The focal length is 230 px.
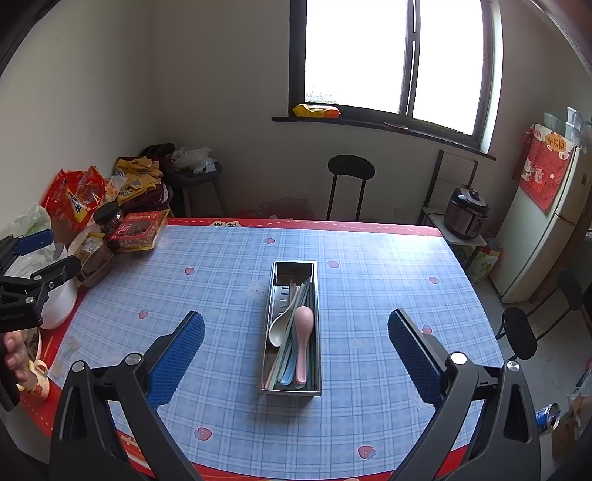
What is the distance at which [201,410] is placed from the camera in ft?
0.910

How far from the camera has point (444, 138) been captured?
1160 millimetres

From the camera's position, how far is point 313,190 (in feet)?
4.520

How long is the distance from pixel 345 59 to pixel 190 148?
3.386 feet

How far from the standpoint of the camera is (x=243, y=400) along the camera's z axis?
0.989 ft

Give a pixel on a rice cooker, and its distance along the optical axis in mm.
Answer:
[466, 215], 1034 mm

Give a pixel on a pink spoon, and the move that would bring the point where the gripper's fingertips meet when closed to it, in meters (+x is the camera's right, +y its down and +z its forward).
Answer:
(303, 333), offset (0.015, 0.115, 0.243)

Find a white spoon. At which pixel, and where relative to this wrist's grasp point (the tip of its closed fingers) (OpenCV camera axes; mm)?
[283, 322], offset (-21, 106, 278)

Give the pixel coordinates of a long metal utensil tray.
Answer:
[275,296]

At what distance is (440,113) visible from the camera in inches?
43.99

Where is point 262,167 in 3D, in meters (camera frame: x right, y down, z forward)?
(-0.191, -0.466, 1.282)

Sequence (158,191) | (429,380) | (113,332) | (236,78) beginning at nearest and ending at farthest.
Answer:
(429,380)
(113,332)
(158,191)
(236,78)

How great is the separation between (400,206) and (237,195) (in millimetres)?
1100

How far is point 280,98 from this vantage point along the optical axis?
103.6cm

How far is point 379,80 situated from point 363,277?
1240 mm

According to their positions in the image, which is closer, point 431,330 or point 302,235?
point 431,330

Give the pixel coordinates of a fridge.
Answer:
(548,222)

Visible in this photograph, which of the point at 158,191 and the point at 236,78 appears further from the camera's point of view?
the point at 236,78

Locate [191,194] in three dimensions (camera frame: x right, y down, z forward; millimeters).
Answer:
(-659, -328, 1320)

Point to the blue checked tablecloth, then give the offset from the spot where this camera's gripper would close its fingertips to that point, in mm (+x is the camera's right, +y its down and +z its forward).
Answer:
(370,296), offset (166, 75, 343)

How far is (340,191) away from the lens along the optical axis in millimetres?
1353

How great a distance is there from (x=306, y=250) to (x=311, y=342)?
264 mm

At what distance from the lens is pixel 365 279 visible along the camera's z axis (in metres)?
0.509
